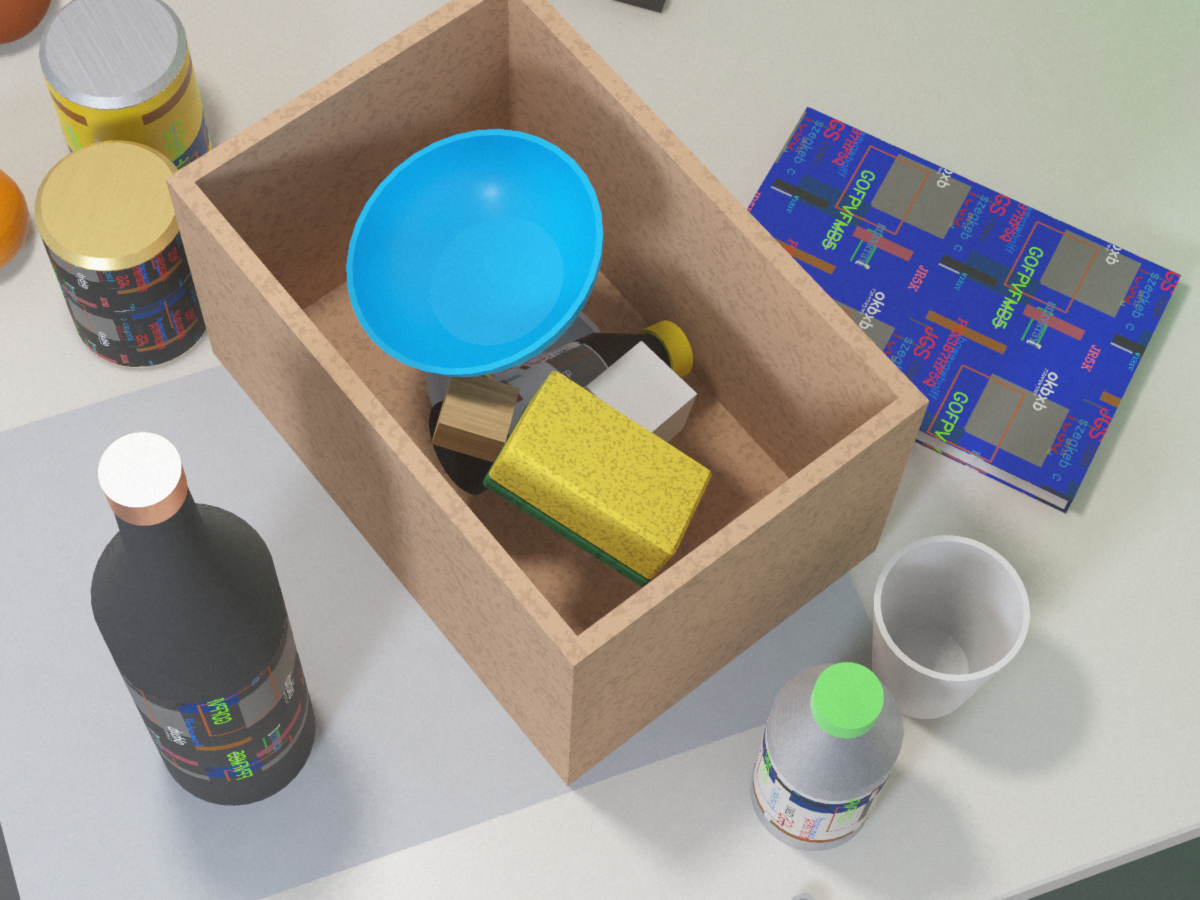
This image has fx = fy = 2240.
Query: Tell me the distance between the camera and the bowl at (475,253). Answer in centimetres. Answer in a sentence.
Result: It's roughly 106.5 cm from the lens.
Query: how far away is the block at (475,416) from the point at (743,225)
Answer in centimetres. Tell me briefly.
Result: Just about 15.0 cm.
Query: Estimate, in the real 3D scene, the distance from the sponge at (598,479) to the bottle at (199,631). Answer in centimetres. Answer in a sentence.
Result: My estimate is 19.7 cm.
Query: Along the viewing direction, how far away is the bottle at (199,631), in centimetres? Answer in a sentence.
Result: The depth is 89.1 cm.
